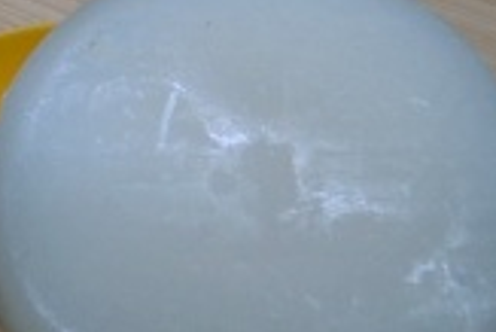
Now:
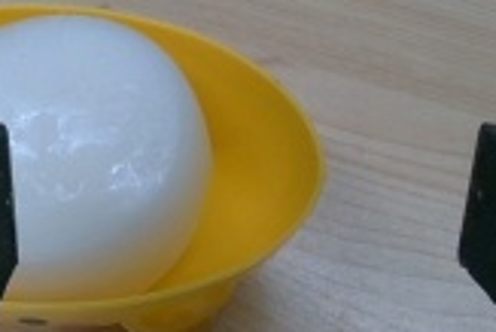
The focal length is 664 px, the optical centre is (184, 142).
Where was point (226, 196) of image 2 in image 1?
hidden
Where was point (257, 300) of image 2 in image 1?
out of view
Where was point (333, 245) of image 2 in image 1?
hidden
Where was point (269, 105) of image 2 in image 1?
hidden
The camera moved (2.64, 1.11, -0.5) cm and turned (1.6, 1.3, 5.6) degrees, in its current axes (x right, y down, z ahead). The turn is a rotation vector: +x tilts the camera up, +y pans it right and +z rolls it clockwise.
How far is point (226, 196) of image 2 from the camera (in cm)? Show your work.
Match in image 1: hidden, so can't triangulate
Depth ≈ 15.5 cm
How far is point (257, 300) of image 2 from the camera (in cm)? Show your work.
Match in image 1: out of view, so can't triangulate
Depth ≈ 17.8 cm
